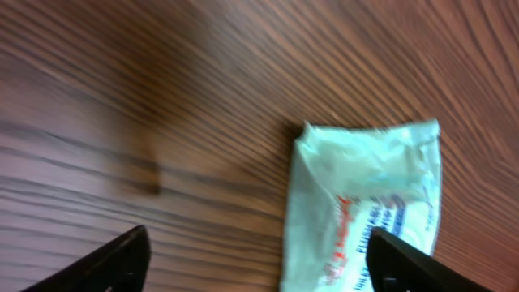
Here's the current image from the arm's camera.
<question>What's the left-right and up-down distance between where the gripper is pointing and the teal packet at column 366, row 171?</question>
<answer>Jog 57mm right and 1mm up.</answer>
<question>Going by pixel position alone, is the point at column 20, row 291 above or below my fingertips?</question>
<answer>In the picture, the point at column 20, row 291 is below the fingertips.</answer>
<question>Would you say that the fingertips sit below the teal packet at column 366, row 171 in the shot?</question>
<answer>Yes.</answer>
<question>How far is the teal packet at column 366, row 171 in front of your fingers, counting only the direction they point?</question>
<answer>48mm.</answer>
